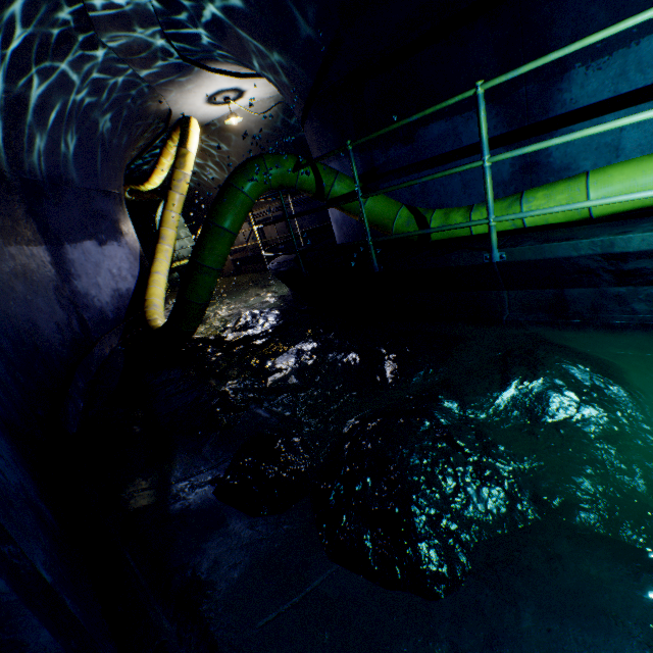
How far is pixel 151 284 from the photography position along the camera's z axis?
23.0 ft

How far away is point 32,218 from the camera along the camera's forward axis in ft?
15.4

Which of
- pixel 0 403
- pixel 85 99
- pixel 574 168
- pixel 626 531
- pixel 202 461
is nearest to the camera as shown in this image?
pixel 626 531

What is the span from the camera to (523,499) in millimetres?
1575

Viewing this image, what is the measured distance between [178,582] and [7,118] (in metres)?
5.96

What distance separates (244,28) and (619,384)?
5.96 m

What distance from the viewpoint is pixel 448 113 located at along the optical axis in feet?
12.5

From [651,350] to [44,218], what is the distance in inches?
292

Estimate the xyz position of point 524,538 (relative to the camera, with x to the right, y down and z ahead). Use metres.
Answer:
(0.89, 0.94, 1.46)

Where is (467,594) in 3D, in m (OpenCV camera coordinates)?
(0.56, 1.06, 1.29)

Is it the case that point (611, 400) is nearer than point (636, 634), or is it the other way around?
point (636, 634)

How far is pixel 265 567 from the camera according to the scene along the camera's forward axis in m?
1.46

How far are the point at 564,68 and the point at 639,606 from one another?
4.04 metres

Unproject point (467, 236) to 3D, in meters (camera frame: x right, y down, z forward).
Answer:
(1.55, -0.99, 3.57)

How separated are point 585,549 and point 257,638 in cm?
134

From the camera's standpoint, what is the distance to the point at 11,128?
4402mm

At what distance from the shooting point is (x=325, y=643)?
3.69ft

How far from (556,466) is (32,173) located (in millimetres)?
7105

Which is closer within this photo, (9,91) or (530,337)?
(530,337)

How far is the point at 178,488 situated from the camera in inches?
82.4

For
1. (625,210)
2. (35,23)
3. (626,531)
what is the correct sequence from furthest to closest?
(35,23) > (625,210) > (626,531)

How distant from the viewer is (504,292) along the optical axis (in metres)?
3.14

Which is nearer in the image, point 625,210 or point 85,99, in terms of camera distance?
point 625,210
